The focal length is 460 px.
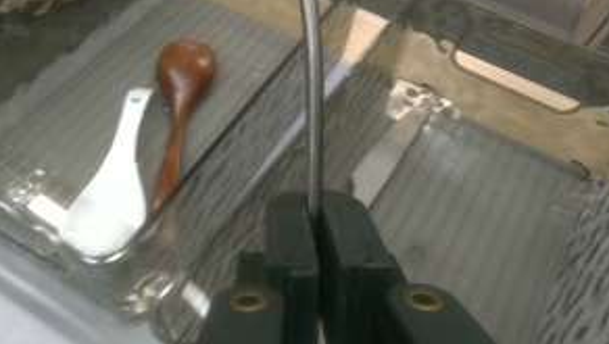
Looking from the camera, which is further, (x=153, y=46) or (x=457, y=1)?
(x=153, y=46)

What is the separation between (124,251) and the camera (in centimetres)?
16.2

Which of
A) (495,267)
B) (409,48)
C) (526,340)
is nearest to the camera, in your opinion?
(526,340)

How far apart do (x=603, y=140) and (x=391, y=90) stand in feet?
0.450

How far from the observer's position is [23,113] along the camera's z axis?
28.3 centimetres

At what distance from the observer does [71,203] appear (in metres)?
0.252

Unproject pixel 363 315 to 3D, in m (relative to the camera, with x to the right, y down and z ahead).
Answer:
(0.010, 0.024, 0.076)

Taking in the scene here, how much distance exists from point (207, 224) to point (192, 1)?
217 mm

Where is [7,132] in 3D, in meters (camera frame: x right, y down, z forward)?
(-0.188, -0.025, 0.274)

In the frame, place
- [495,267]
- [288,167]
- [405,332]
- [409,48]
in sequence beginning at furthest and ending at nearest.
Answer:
[409,48] > [495,267] > [288,167] > [405,332]

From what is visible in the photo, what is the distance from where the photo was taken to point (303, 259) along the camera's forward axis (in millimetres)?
78

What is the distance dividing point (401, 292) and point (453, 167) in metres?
0.248

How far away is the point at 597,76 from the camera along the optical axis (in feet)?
0.910

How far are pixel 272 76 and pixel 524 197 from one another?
0.598 ft

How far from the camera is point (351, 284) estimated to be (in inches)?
2.95

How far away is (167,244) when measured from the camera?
0.653 ft

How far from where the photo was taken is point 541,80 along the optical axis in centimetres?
29.5

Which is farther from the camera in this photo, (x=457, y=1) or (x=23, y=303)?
(x=457, y=1)

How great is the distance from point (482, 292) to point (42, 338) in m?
0.233

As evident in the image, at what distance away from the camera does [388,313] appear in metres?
0.069

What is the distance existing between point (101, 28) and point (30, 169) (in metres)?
0.124

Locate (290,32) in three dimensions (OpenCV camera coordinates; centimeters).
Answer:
(-1.1, -10.9, 36.2)
